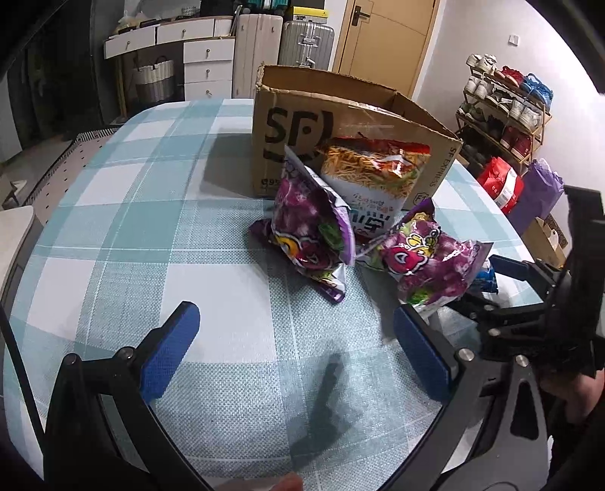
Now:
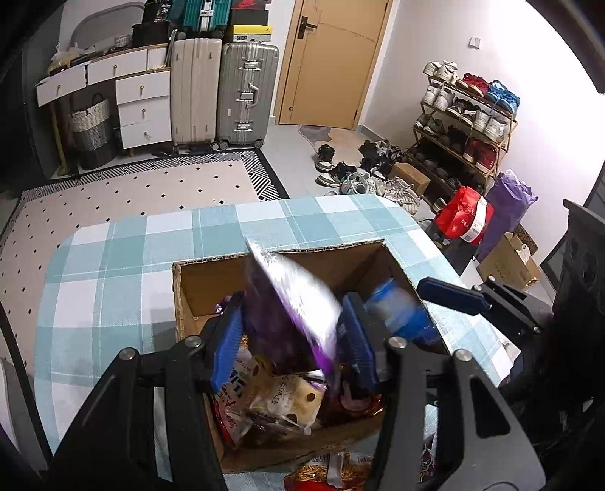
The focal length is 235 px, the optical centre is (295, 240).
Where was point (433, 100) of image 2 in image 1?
[474, 88]
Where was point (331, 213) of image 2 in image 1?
hidden
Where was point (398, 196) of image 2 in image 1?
hidden
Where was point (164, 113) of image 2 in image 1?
[227, 75]
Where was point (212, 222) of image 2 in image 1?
hidden
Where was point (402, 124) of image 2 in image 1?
[448, 113]
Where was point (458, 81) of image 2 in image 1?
[496, 72]
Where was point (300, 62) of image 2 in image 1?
[352, 47]
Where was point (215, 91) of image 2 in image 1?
[275, 60]
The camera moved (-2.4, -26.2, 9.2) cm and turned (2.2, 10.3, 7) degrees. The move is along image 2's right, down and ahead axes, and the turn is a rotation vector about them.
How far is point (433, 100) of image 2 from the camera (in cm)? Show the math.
In image 1: (474, 88)
Lens distortion: too large to triangulate
Depth by eye ≈ 156.1 cm
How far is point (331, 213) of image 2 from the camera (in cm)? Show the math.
In image 1: hidden, so can't triangulate
Depth by eye ≈ 49.4 cm
